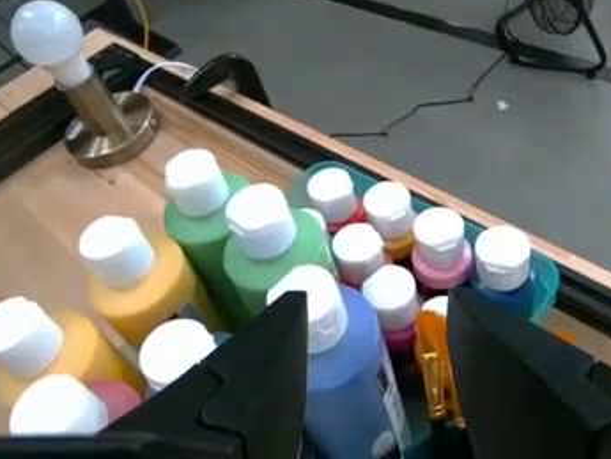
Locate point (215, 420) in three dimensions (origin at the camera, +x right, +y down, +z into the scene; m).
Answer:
(-0.009, 0.020, 0.061)

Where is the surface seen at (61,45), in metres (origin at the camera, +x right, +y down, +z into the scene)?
(-0.213, -0.161, 0.503)

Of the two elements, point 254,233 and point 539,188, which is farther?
point 539,188

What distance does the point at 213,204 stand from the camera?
0.946 feet

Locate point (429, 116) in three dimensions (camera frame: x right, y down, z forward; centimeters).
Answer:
(38.5, -35.1, 175.0)

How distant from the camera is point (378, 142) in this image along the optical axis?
1727mm

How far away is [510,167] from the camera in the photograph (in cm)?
154.7

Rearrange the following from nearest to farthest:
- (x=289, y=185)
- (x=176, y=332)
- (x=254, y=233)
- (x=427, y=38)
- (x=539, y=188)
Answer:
(x=176, y=332) < (x=254, y=233) < (x=289, y=185) < (x=539, y=188) < (x=427, y=38)

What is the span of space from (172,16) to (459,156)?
1.567m

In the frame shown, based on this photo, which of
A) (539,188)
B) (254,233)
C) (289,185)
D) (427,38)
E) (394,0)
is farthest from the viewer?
(394,0)

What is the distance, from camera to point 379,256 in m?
0.306

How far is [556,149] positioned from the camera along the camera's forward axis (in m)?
1.544

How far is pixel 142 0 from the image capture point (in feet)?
8.880

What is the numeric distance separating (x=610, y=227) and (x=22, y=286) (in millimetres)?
1303

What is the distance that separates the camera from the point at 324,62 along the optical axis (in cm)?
205.5

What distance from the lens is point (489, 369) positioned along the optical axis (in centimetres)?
8.3

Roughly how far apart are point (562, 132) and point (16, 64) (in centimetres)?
247.1

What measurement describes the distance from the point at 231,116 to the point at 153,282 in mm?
324

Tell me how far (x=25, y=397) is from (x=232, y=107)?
0.404 m

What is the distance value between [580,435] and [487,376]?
0.080 ft

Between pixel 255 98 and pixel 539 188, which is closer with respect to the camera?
pixel 255 98

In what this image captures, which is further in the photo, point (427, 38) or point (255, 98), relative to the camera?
point (427, 38)

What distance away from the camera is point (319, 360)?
0.225 meters
